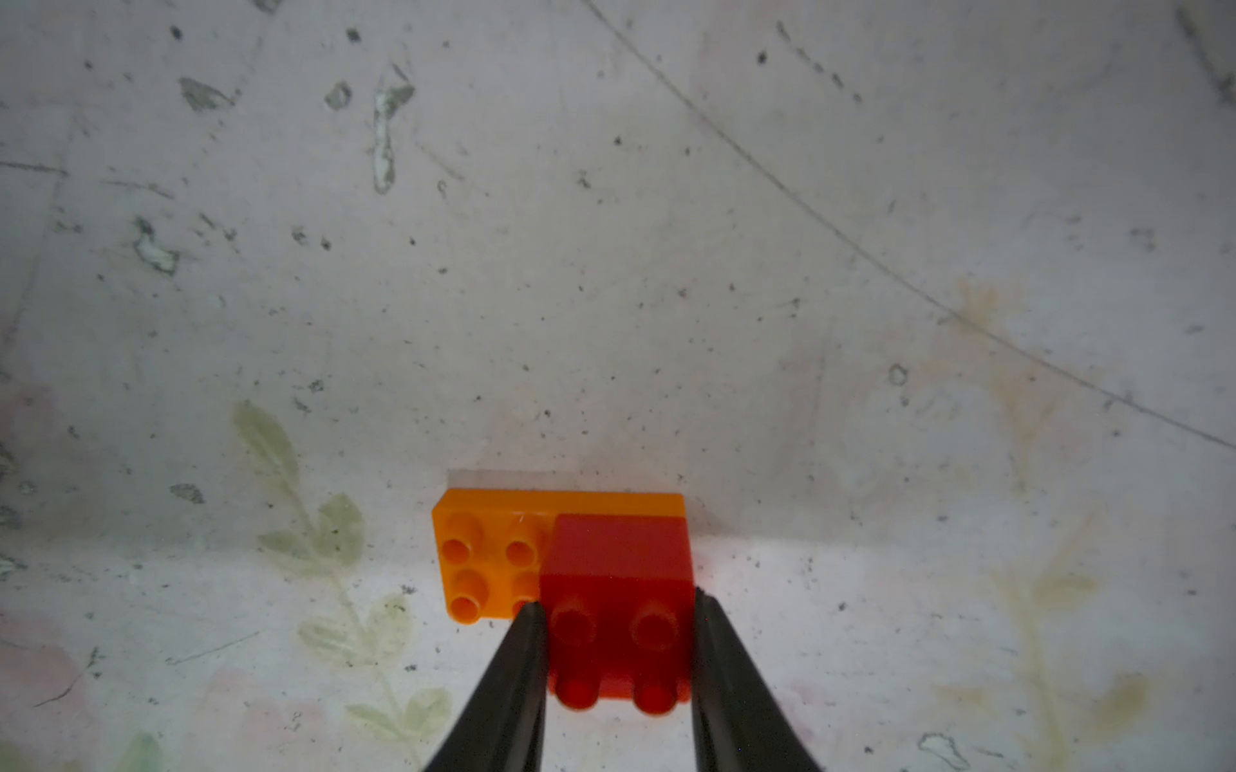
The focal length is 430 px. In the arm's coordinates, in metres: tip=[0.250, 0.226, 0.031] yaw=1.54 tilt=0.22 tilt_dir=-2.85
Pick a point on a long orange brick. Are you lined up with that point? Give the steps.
Long orange brick: at (488, 554)
Going straight down, the gripper lands at: (614, 624)
Gap right in the image ≈ -0.032 m
Gap up in the image ≈ 0.006 m
Image right, in the arm's axes = (cos(yaw), sin(yaw)) = (cos(1.54), sin(1.54)) = (0.031, 1.000)
Image up, in the arm's axes = (-sin(yaw), cos(yaw)) = (-1.000, 0.031)
Move = gap right × image right + gap up × image up = -0.032 × (0.031, 1.000) + 0.006 × (-1.000, 0.031) = (-0.007, -0.032) m
Goal = tip + move = (0.250, 0.226) + (-0.007, -0.032) = (0.243, 0.194) m
Distance to move = √((-0.007)² + (-0.032)²) = 0.033 m
Lined up (within 0.02 m)? 0.033 ≥ 0.02, so no
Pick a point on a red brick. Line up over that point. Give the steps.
Red brick: at (615, 562)
Going straight down, the gripper lands at: (614, 624)
Gap right in the image ≈ 0.001 m
Gap up in the image ≈ 0.016 m
Image right, in the arm's axes = (cos(yaw), sin(yaw)) = (cos(1.54), sin(1.54)) = (0.031, 1.000)
Image up, in the arm's axes = (-sin(yaw), cos(yaw)) = (-1.000, 0.031)
Move = gap right × image right + gap up × image up = 0.001 × (0.031, 1.000) + 0.016 × (-1.000, 0.031) = (-0.016, 0.001) m
Goal = tip + move = (0.250, 0.226) + (-0.016, 0.001) = (0.234, 0.227) m
Distance to move = √((-0.016)² + 0.001²) = 0.016 m
Lined up before the move (within 0.02 m)? 0.016 < 0.02, so yes
